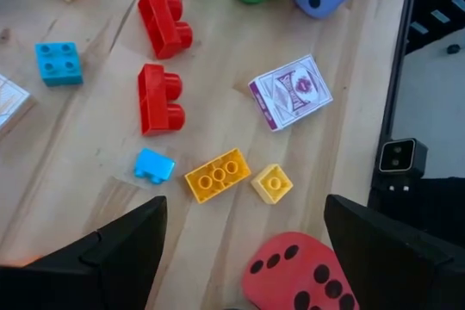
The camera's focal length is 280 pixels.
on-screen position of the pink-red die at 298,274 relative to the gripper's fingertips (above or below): below
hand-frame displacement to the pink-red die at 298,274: 2.1 inches right / 4.7 inches down / 3.7 inches forward
